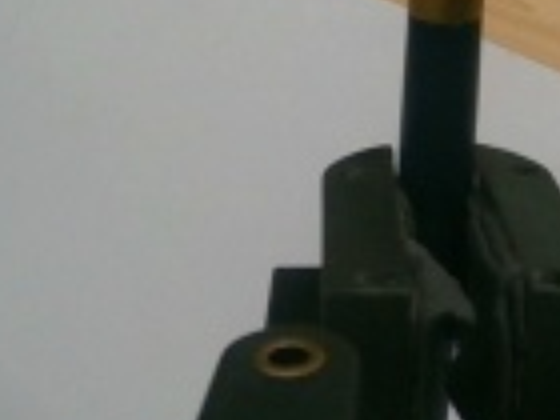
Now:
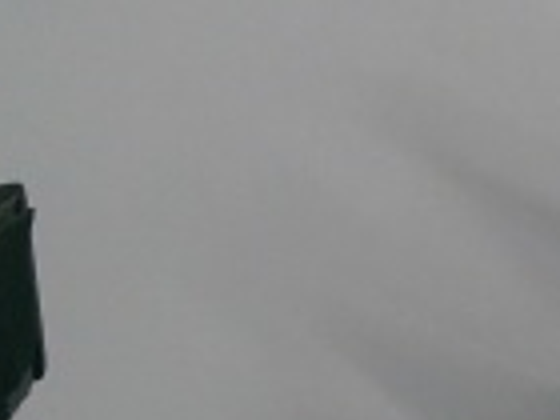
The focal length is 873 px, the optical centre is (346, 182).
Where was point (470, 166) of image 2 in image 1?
hidden
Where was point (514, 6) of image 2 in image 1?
hidden
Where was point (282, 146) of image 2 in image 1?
[228, 300]
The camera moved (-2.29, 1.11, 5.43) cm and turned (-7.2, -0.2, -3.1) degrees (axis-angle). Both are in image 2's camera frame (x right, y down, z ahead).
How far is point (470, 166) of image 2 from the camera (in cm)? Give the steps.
In image 1: hidden, so can't triangulate
Estimated depth ≈ 24.5 cm
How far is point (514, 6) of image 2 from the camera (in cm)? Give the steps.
In image 1: hidden, so can't triangulate
Estimated depth ≈ 28.0 cm
